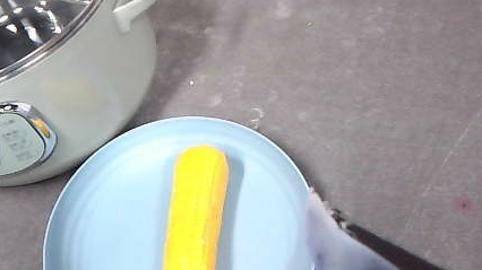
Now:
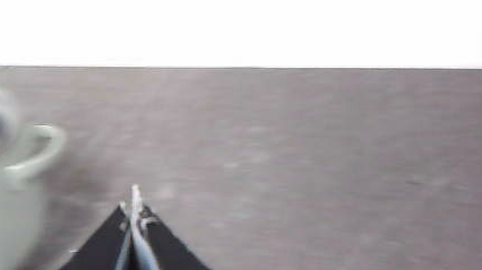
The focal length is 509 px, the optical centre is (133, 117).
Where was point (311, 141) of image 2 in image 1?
out of view
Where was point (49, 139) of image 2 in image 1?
out of view
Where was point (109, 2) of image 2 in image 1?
out of view
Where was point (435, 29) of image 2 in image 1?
out of view
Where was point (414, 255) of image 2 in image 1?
out of view
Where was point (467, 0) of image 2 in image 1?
out of view
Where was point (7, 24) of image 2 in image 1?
out of view
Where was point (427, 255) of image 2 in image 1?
out of view
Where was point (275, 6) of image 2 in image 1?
out of view
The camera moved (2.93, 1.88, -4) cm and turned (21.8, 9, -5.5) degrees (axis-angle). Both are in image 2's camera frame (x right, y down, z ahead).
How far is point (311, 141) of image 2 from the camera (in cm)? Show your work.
Match in image 1: out of view, so can't triangulate
Depth ≈ 60.1 cm
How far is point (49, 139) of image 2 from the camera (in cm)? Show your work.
Match in image 1: out of view, so can't triangulate
Depth ≈ 46.1 cm
